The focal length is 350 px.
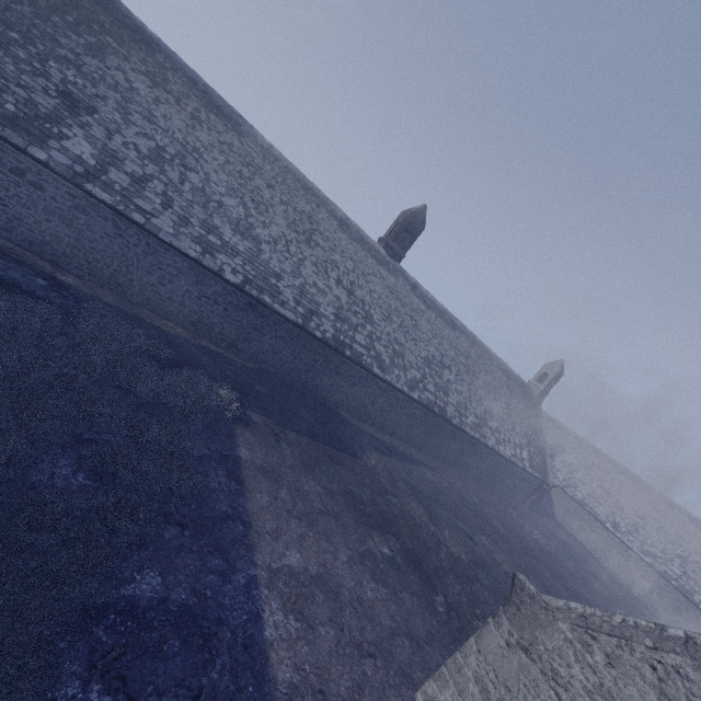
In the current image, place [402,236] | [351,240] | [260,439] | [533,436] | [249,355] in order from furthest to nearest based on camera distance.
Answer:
[533,436] → [402,236] → [351,240] → [249,355] → [260,439]

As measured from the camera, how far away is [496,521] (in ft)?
70.5

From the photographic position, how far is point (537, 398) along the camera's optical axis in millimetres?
35094

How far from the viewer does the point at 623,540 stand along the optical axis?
32906 millimetres

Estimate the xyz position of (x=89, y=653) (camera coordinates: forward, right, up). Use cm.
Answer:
(442, -329, -382)

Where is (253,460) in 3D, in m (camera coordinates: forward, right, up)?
(10.21, -2.82, -3.21)

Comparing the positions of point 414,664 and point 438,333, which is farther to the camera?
point 438,333

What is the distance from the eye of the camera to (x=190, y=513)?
7.20 m

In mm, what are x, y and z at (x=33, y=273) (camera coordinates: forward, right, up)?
(10898, -9860, 2401)

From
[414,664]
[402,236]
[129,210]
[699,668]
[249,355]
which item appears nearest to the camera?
[699,668]

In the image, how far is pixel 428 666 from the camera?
26.1 feet

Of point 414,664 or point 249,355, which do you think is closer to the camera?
point 414,664

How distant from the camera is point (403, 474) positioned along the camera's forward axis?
1761 centimetres

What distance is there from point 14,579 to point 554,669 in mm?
8030

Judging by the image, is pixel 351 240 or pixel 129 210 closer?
pixel 129 210

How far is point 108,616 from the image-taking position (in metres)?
4.87

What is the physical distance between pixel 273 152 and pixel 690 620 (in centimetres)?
4576

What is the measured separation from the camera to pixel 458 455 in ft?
82.8

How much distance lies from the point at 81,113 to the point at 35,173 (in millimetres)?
2912

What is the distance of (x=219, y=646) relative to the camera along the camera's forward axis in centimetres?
546

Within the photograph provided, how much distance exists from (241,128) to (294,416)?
47.7 ft

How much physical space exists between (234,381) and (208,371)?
1.15 metres

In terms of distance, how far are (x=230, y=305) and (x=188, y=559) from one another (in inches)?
420
